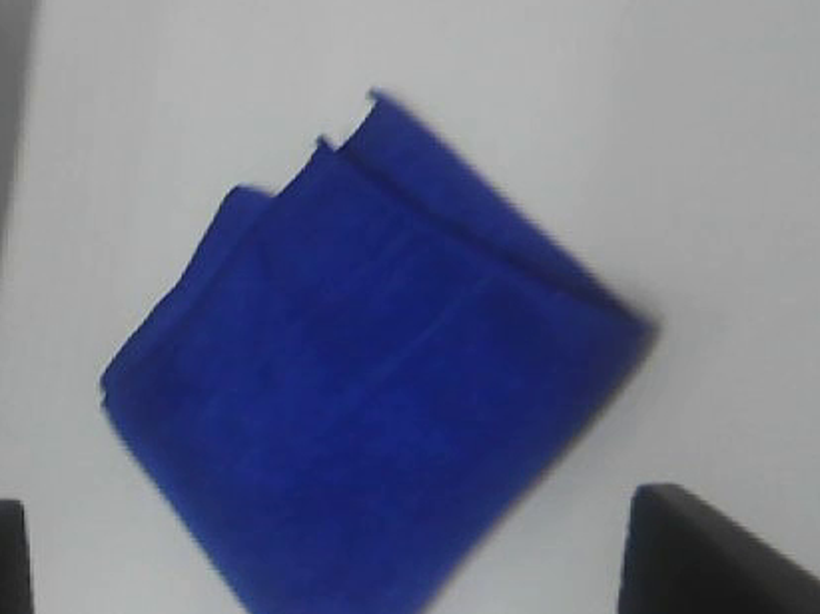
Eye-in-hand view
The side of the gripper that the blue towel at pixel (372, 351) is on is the right.
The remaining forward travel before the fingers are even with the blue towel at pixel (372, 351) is 25 centimeters.
